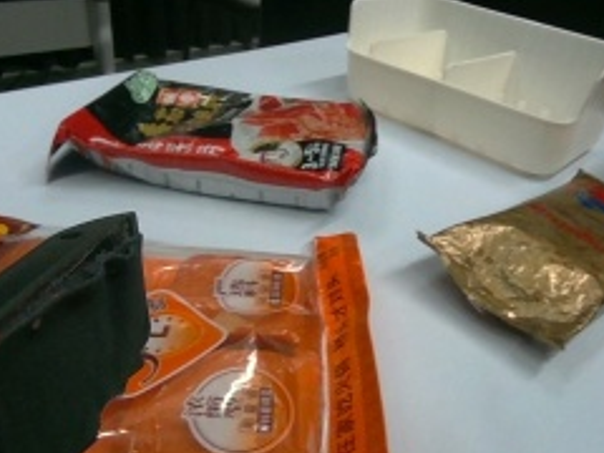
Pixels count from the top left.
| pixel (268, 325) distance from pixel (245, 220) (mm) | 116 |
| camera-to-pixel (268, 325) distance (mm) | 229 |
| depth of pixel (174, 300) (mm) | 237 |
| pixel (51, 431) range from camera (mm) | 69 |
| line length pixel (564, 172) to pixel (51, 431) (mm) | 443 |
